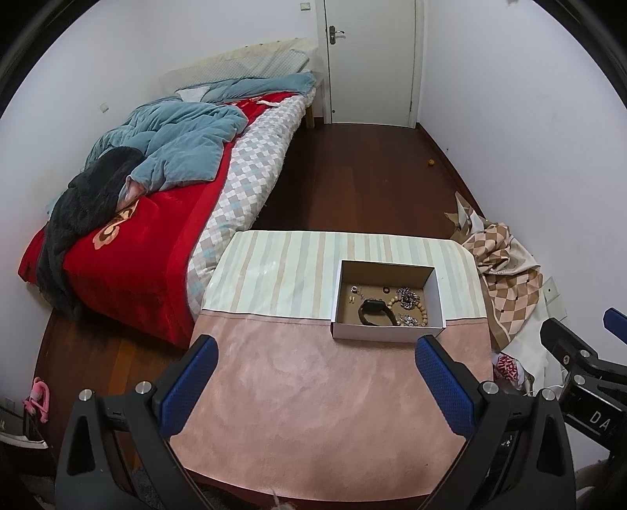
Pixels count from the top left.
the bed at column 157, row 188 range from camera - 0.665 m
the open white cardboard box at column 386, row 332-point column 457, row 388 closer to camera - Point column 457, row 388
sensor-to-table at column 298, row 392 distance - 0.349 m
